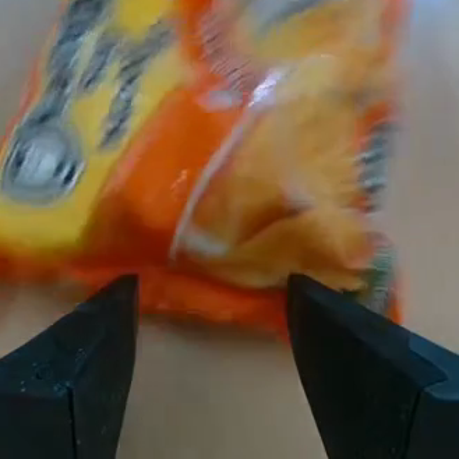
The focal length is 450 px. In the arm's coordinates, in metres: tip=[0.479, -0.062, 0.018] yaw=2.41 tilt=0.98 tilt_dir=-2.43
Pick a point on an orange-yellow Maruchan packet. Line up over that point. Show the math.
Orange-yellow Maruchan packet: at (187, 170)
Spot straight below the gripper: (207, 296)
Error right in the image ≈ -0.008 m
Error up in the image ≈ 0.022 m
Image right, in the arm's axes = (cos(yaw), sin(yaw)) = (cos(2.41), sin(2.41)) = (-0.744, 0.668)
Image up, in the arm's axes = (-sin(yaw), cos(yaw)) = (-0.668, -0.744)
Move = error right × image right + error up × image up = -0.008 × (-0.744, 0.668) + 0.022 × (-0.668, -0.744) = (-0.009, -0.022) m
Goal = tip + move = (0.479, -0.062) + (-0.009, -0.022) = (0.470, -0.084) m
Distance to move = √((-0.009)² + (-0.022)²) = 0.024 m
Lined up already (within 0.02 m)? 0.024 ≥ 0.02, so no
